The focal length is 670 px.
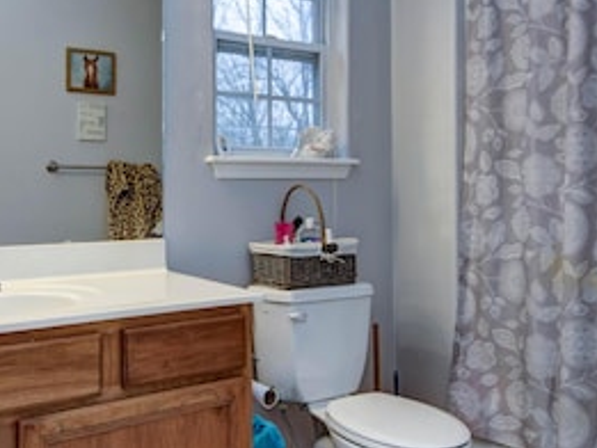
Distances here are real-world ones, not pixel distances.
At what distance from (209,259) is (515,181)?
41.9 inches

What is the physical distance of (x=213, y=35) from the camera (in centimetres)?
221

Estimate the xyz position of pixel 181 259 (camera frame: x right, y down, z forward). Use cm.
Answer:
(-39, 11, 217)

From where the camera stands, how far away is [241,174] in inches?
90.0

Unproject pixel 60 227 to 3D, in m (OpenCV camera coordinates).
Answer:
(-0.70, 0.01, 1.91)

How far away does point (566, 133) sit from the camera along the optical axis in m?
2.19

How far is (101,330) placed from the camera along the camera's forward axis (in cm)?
147

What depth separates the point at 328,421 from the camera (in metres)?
2.00

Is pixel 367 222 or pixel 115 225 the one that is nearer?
pixel 115 225

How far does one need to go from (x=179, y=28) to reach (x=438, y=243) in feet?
4.03

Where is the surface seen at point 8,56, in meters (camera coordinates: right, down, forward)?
(-0.82, -0.48, 1.80)

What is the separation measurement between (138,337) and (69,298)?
30cm

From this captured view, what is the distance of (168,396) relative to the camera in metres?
1.58

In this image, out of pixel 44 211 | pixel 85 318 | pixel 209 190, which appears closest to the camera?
pixel 85 318

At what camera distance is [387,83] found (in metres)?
2.69

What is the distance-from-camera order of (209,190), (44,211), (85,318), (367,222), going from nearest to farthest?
(85,318), (44,211), (209,190), (367,222)

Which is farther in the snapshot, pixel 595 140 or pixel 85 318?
pixel 595 140

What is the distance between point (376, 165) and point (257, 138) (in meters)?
0.52

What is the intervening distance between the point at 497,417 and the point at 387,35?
1.46m

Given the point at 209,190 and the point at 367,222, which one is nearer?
the point at 209,190

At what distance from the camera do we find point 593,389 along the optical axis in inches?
86.5

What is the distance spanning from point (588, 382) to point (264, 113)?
135 centimetres

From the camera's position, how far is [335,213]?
8.33 ft
